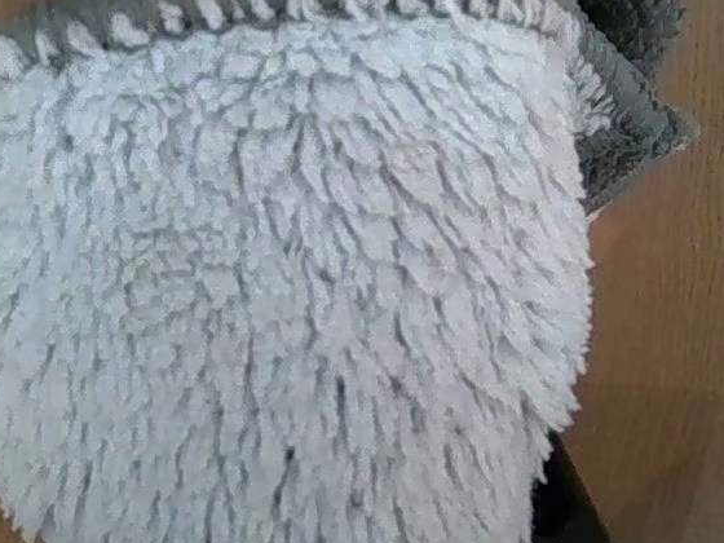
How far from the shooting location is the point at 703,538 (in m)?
0.553

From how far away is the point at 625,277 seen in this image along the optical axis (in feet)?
1.612

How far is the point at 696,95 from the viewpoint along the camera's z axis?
45.8 cm

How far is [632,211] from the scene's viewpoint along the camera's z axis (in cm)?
47.8

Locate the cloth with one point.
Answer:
(274,360)

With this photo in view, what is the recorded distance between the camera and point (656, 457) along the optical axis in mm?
532

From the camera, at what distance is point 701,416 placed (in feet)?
1.718
